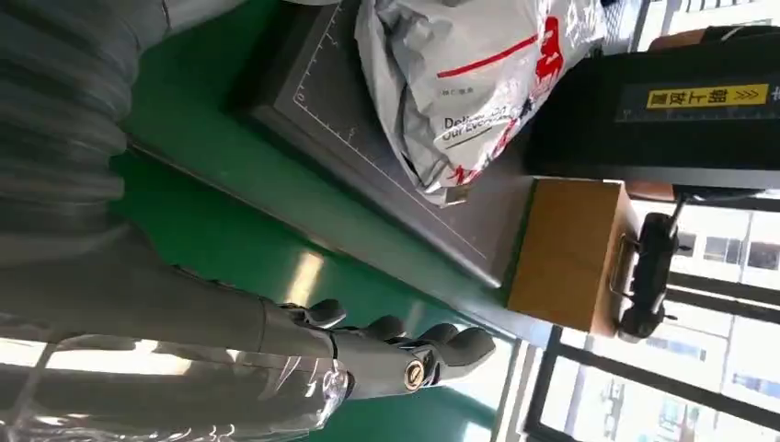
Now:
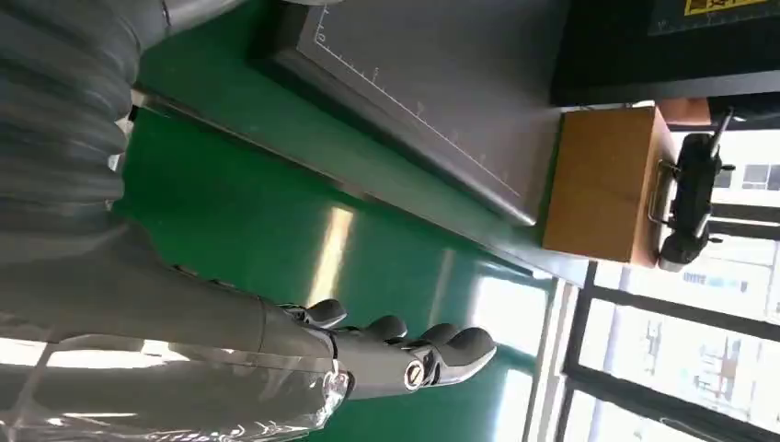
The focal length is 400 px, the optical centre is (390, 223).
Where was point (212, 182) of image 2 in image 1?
[173, 226]
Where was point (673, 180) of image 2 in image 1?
[635, 255]
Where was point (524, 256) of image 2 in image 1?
[489, 317]
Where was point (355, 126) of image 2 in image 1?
[328, 181]
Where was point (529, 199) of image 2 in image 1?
[495, 263]
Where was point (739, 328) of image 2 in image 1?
[697, 397]
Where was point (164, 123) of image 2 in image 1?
[130, 164]
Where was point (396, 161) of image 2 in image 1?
[367, 217]
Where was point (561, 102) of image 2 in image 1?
[534, 171]
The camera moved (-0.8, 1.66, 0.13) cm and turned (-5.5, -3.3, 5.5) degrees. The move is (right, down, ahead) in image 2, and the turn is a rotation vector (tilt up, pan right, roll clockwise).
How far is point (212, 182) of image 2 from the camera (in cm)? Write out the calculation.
Same point in image 1: (173, 226)
Lens distortion: small
Without the rotation = (173, 226) rotated by (5.5, 3.3, -5.5) degrees = (201, 207)
Disparity in y = 207 - 182 = 25 px
Pixels from centre = 207 - 223 = -16 px
Depth = (focal length * move down - pixels from centre * move ahead) / disparity = (400 * 1.66 - (-16) * 0.13) / 25 = (664 - (-2.08)) / 25 = 666.08 / 25 = 26.6 cm
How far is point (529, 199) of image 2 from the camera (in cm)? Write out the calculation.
Same point in image 1: (495, 263)
Lens distortion: small
Without the rotation = (495, 263) rotated by (5.5, 3.3, -5.5) degrees = (521, 213)
Disparity in y = 213 - 199 = 14 px
Pixels from centre = 213 - 223 = -10 px
Depth = (focal length * move down - pixels from centre * move ahead) / disparity = (400 * 1.66 - (-10) * 0.13) / 14 = (664 - (-1.3)) / 14 = 665.3 / 14 = 47.5 cm
